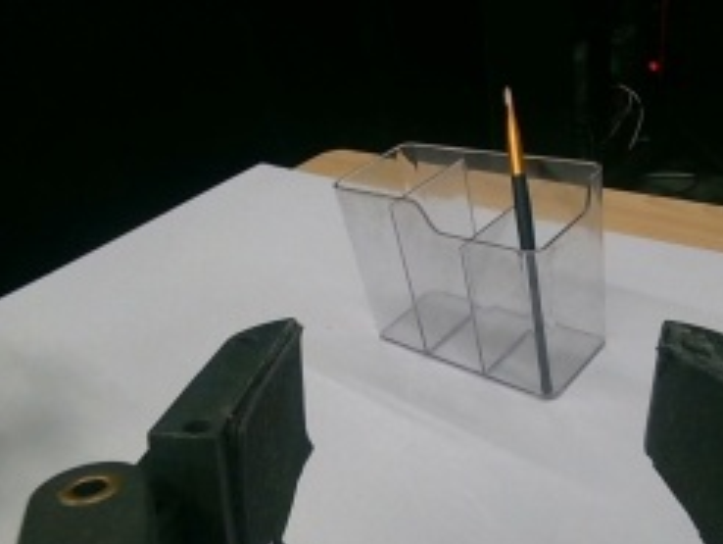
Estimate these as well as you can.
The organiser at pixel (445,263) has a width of 5.2 inches.
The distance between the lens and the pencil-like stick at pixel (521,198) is 12.4 inches.
